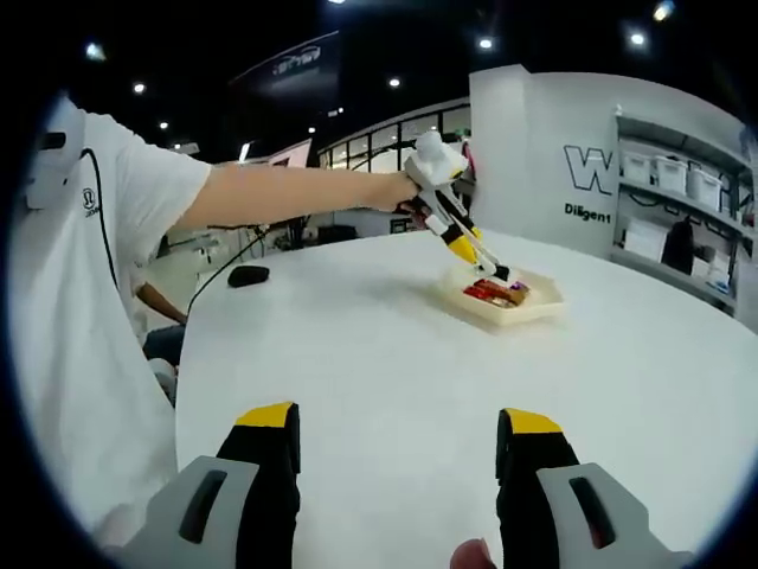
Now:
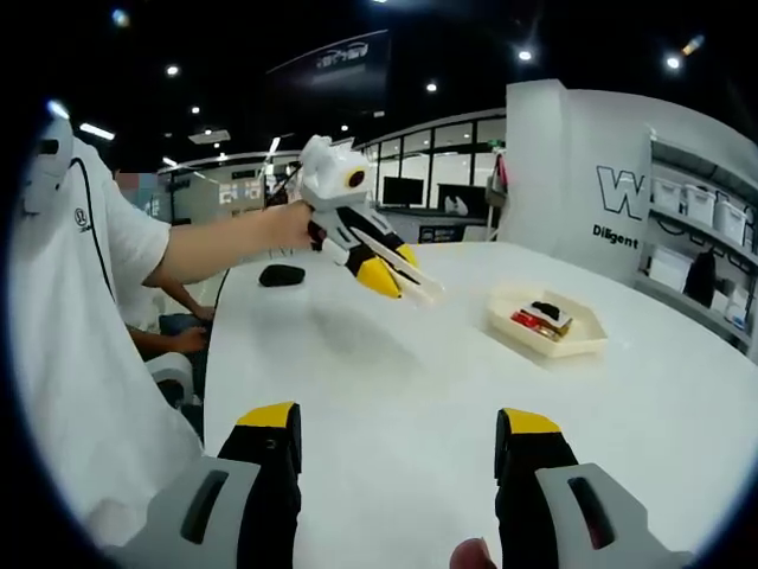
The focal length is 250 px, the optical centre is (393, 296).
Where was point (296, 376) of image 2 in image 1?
[257, 359]
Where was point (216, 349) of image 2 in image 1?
[190, 345]
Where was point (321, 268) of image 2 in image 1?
[284, 266]
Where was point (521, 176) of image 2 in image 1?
[488, 162]
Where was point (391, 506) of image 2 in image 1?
[332, 465]
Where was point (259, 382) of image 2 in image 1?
[226, 367]
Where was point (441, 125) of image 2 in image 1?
[407, 119]
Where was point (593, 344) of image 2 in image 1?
[548, 308]
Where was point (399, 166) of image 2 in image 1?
[368, 163]
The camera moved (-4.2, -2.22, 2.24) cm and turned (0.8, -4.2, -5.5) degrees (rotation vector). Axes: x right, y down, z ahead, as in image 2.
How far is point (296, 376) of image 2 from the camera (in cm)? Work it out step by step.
Match in image 1: (257, 359)
Lens distortion: too large to triangulate
Estimated depth ≈ 23.7 cm
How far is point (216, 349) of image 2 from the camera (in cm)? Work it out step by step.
Match in image 1: (190, 345)
Lens distortion: too large to triangulate
Estimated depth ≈ 25.7 cm
